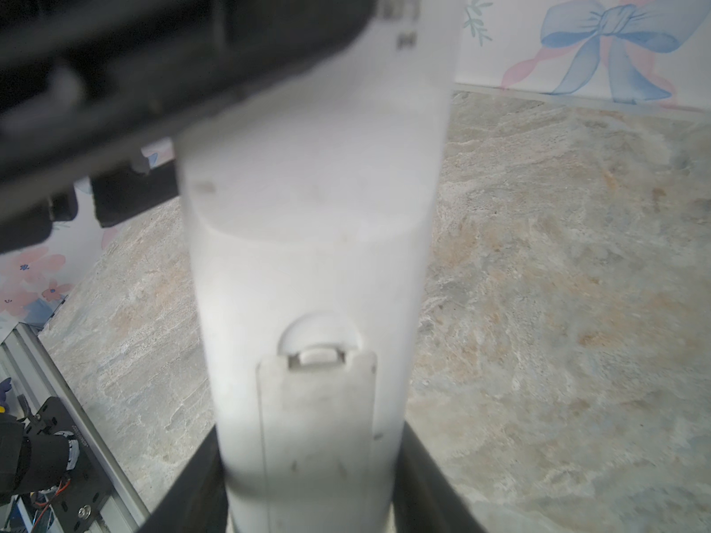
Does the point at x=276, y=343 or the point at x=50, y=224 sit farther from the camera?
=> point at x=50, y=224
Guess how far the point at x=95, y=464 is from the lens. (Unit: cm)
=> 35.9
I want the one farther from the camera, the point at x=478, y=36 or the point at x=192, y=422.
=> point at x=478, y=36
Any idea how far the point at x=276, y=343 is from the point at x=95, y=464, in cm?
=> 51.6
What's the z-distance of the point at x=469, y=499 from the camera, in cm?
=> 29.8
